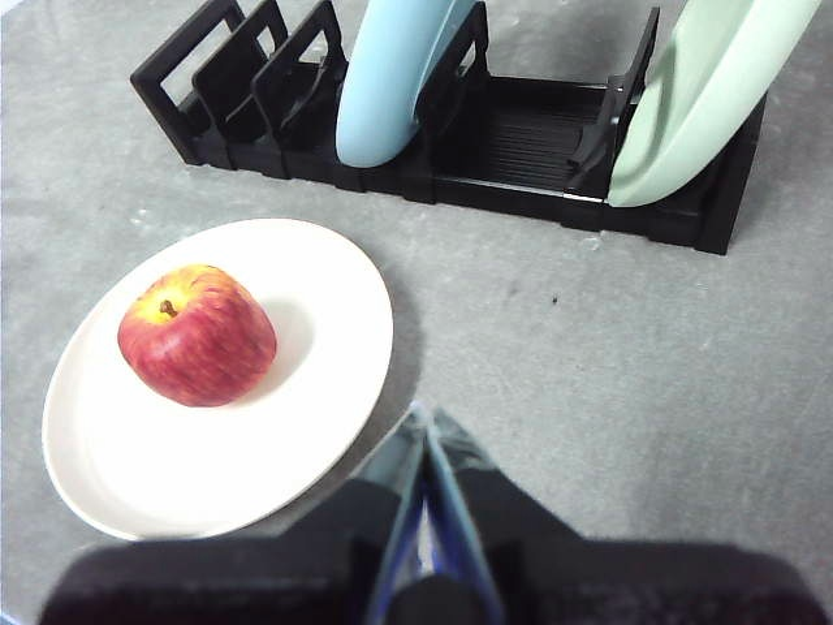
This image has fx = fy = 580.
<question>Photographed from the same distance, which would take up more pixels in the image, the cream yellow plate at [326, 298] or the red apple at [197, 333]?</question>
<answer>the cream yellow plate</answer>
<question>If the left half of the photo were blacked out, could you still see the part of the pale green plate at [711, 93]?</question>
<answer>yes</answer>
<question>When sorting by increasing size, is it an error if the red apple at [197, 333] comes later than the cream yellow plate at [326, 298]?</question>
<answer>yes</answer>
<question>For the shortest reach from an image edge to the pale green plate at [711, 93], should the arm enter from the left or right edge?</question>
<answer>right</answer>
